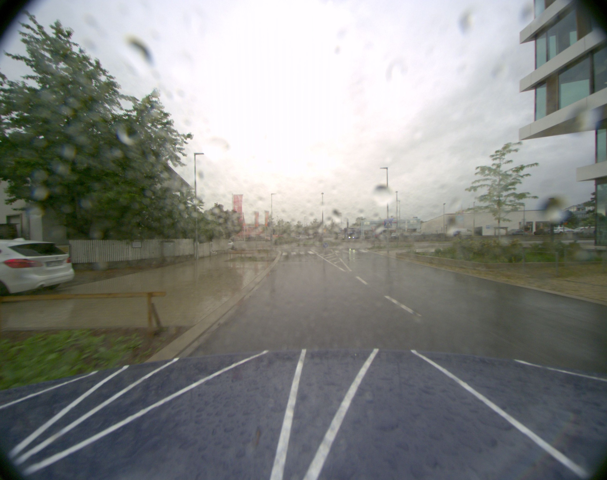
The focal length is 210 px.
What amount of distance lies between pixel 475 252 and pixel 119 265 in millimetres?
19188

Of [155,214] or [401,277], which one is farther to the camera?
[155,214]

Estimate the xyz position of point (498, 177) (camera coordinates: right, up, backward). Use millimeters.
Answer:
(10863, 3639, -11965)

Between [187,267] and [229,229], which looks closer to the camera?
[187,267]

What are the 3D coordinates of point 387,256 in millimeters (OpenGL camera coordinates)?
(6632, -1149, -17028)

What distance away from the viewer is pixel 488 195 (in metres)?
12.9

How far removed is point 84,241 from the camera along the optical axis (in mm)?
11511

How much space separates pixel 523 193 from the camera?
11.6 meters

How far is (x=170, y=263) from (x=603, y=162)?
3102cm

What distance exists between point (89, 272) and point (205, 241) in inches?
393

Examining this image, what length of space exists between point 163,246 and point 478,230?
58.5m

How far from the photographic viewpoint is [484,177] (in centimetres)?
1238

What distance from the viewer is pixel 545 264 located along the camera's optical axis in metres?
9.11

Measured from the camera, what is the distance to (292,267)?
13023 millimetres

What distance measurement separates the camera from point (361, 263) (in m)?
13.3

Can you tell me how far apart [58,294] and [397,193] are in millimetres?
33752

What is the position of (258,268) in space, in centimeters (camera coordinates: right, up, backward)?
(-280, -155, -1288)

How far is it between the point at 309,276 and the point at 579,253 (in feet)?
37.7

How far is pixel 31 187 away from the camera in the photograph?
1185 centimetres

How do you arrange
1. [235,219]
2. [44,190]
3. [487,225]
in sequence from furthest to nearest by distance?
[487,225] → [235,219] → [44,190]

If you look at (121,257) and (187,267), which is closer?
(121,257)

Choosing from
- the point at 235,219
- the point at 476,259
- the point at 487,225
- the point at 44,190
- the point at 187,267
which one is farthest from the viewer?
the point at 487,225

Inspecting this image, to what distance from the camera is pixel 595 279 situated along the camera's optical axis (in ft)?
22.1
